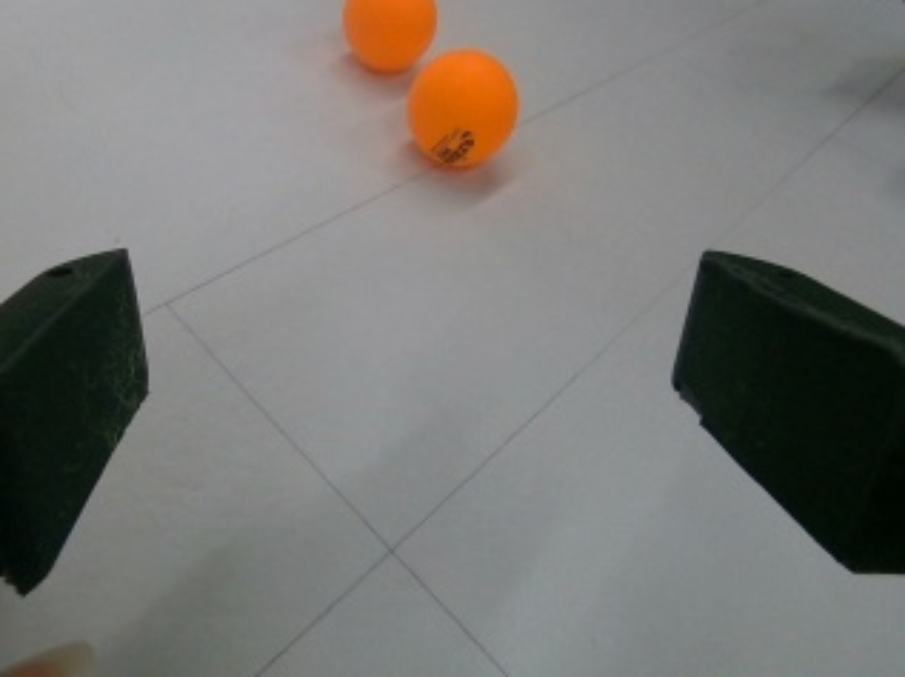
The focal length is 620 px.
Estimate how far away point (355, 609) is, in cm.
13.1
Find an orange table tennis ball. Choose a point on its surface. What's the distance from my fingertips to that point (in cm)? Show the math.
Where the fingertips would meet: pixel (398, 307), depth ≈ 10.8 cm
Orange table tennis ball: pixel (398, 41), depth ≈ 25.2 cm
Forward = object depth - fingertip depth = 25.2 - 10.8 = 14.4 cm
Right of the fingertips ≈ 0.7 cm
Down from the fingertips ≈ -11.5 cm
Distance = √(forward² + right² + down²) = √(14.4² + 0.7² + (-11.5)²) = 18.4 cm
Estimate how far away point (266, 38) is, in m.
0.277
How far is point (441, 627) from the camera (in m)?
0.131
